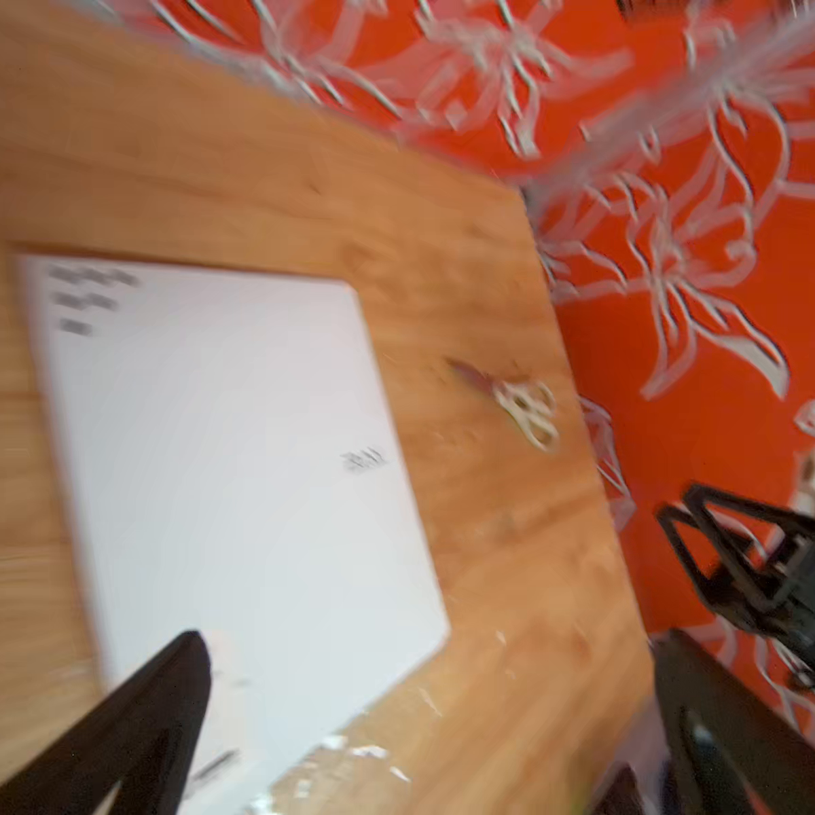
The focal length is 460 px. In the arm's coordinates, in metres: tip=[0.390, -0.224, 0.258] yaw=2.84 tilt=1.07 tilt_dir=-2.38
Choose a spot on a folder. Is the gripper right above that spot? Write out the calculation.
Folder: pixel (225, 452)
Where the gripper would land: (136, 627)
Offset right in the picture ≈ 0.033 m
Offset up in the picture ≈ 0.102 m
Picture right, in the arm's axes = (cos(yaw), sin(yaw)) = (cos(2.84), sin(2.84)) = (-0.955, 0.297)
Picture up, in the arm's axes = (-sin(yaw), cos(yaw)) = (-0.297, -0.955)
Move = offset right * picture right + offset up * picture up = 0.033 * (-0.955, 0.297) + 0.102 * (-0.297, -0.955) = (-0.062, -0.088) m
Goal = tip + move = (0.390, -0.224) + (-0.062, -0.088) = (0.328, -0.312) m
Length of the move = sqrt((-0.062)^2 + (-0.088)^2) = 0.108 m
Lined up (within 0.02 m)? 0.108 >= 0.02, so no
